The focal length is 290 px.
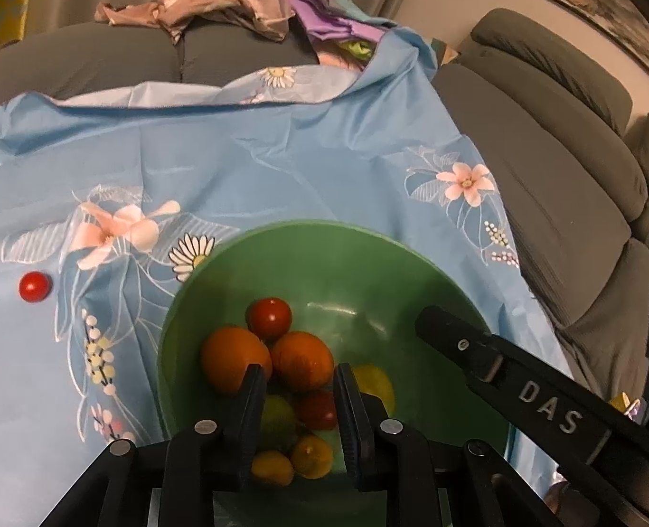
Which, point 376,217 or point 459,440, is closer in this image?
point 459,440

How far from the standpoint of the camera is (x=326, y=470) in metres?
0.140

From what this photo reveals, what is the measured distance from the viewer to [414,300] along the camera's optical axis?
8.86 inches

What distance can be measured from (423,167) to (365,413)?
1.758 ft

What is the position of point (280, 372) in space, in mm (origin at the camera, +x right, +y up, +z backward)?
(-27, -67, -170)

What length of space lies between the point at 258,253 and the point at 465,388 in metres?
0.173

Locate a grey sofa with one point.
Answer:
(566,208)

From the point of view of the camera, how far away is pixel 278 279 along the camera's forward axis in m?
0.207

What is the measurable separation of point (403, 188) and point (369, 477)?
496 millimetres

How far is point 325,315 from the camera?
0.234 metres

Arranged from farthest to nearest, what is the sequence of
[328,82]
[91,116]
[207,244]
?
[328,82]
[91,116]
[207,244]

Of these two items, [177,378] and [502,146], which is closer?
[177,378]

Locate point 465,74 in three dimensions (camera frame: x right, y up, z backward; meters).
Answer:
(0.396, 0.534, -0.624)

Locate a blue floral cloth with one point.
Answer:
(258, 160)

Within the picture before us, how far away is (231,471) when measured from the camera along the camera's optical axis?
0.059 meters

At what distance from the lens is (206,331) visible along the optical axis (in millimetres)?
161

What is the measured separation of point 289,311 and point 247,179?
200 millimetres

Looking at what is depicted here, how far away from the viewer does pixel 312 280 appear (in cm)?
22.4

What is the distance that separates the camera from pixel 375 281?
231 mm

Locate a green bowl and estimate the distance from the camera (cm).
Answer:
(305,224), 19.8 cm
